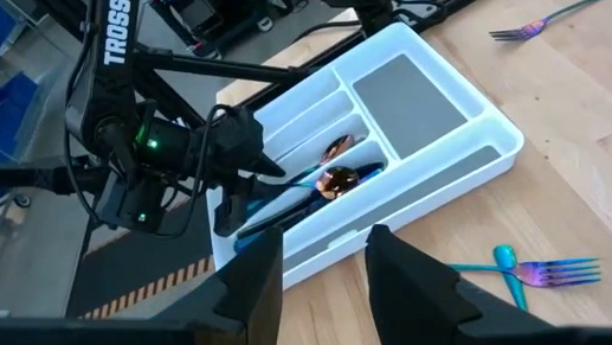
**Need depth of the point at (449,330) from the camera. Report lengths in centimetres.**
6.2 cm

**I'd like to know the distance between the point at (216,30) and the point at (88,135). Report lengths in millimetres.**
2654 mm

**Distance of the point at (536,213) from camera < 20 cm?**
no

